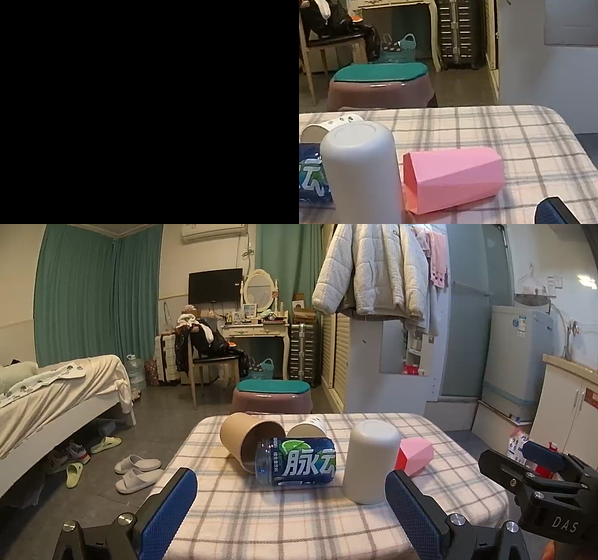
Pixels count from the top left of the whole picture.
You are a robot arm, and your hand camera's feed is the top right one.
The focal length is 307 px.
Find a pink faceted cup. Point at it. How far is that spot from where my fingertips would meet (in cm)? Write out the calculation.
Where the fingertips would meet: pixel (412, 192), depth ≈ 12.9 cm
Pink faceted cup: pixel (452, 179), depth ≈ 28.1 cm
Forward = object depth - fingertip depth = 28.1 - 12.9 = 15.2 cm
Right of the fingertips ≈ 3.9 cm
Down from the fingertips ≈ 3.1 cm
Straight-line distance = √(forward² + right² + down²) = √(15.2² + 3.9² + 3.1²) = 16.0 cm
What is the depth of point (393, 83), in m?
0.887
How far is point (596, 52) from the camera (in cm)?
119.7
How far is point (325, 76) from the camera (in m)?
2.638
